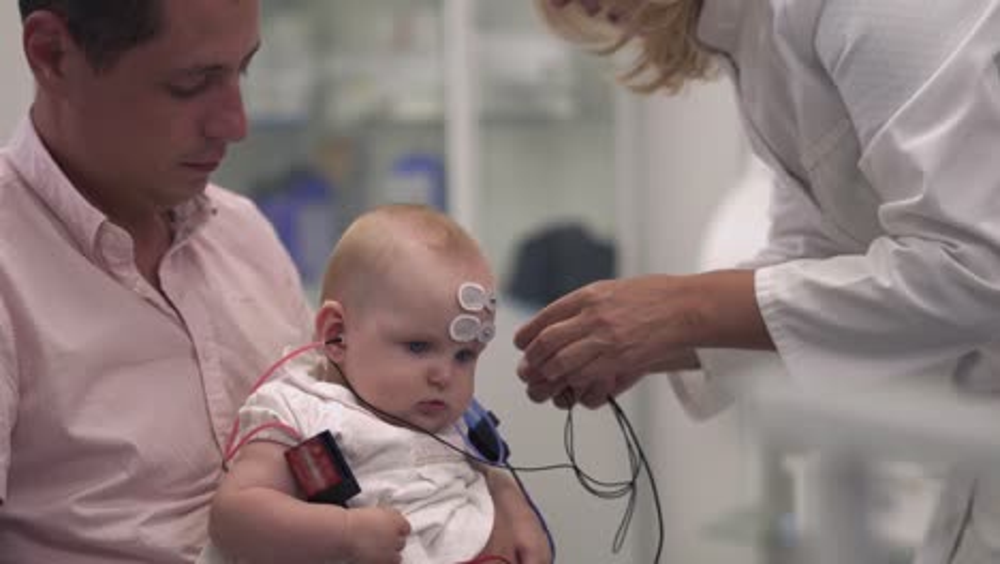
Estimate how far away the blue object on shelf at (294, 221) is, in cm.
407.0
